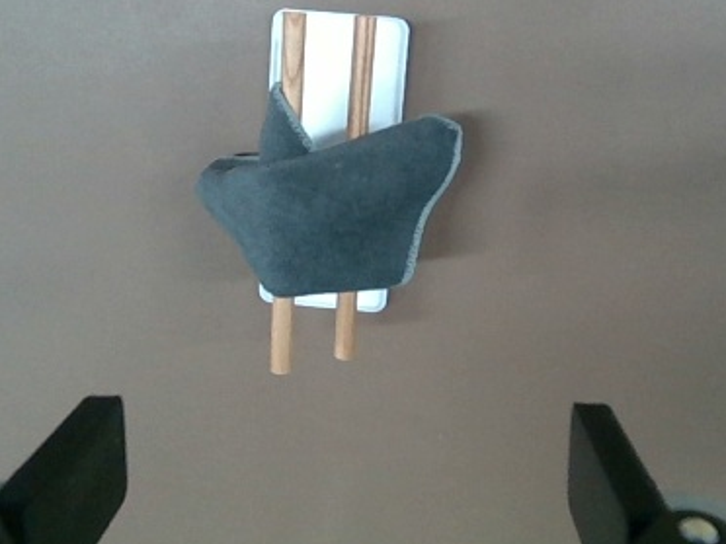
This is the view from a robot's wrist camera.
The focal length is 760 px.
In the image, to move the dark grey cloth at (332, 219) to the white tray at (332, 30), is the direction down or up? up
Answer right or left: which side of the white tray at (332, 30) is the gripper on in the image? right
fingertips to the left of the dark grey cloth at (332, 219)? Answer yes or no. no
